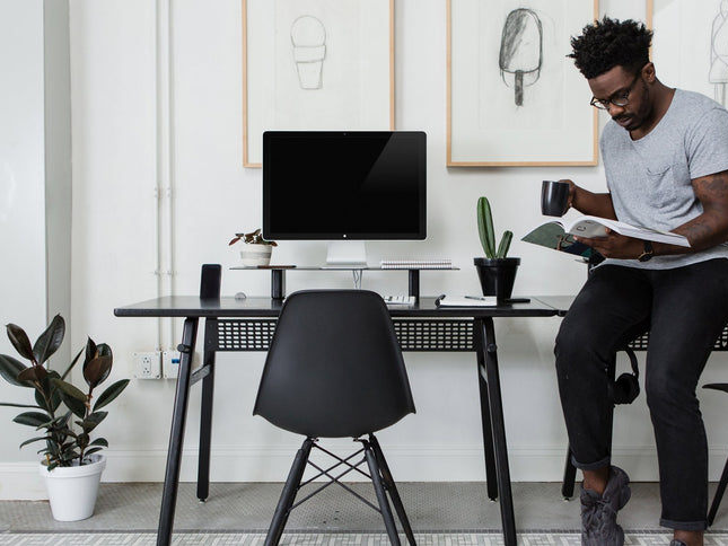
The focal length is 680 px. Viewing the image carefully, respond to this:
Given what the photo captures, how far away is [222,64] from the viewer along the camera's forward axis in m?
2.54

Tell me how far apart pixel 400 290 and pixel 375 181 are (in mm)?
480

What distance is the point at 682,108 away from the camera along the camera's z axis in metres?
1.79

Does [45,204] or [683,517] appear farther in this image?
[45,204]

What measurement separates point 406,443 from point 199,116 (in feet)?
4.79

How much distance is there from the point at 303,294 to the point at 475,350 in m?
0.74

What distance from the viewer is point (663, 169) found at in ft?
5.89

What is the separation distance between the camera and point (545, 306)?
200cm

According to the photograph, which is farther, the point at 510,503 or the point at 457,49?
the point at 457,49

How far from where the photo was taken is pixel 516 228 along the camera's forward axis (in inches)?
99.2

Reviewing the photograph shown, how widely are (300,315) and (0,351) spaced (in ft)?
4.58

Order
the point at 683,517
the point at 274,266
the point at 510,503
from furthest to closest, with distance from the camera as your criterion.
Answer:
the point at 274,266, the point at 510,503, the point at 683,517

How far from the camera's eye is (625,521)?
6.91 feet

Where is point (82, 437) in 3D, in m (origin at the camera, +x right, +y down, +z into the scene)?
(-0.92, 0.54, 2.25)

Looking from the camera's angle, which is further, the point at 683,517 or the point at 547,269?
the point at 547,269

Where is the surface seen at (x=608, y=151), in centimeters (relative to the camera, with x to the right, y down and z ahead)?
(73, -36, 199)

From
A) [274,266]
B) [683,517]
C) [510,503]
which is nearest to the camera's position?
[683,517]

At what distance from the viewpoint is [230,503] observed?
2.34 m

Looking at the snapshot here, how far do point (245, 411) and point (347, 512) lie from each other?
0.61 metres

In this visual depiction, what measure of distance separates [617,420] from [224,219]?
1679 millimetres

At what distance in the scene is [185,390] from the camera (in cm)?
198

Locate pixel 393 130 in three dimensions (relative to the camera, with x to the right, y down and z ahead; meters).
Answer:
(0.11, -0.52, 2.47)

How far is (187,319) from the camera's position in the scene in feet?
6.69
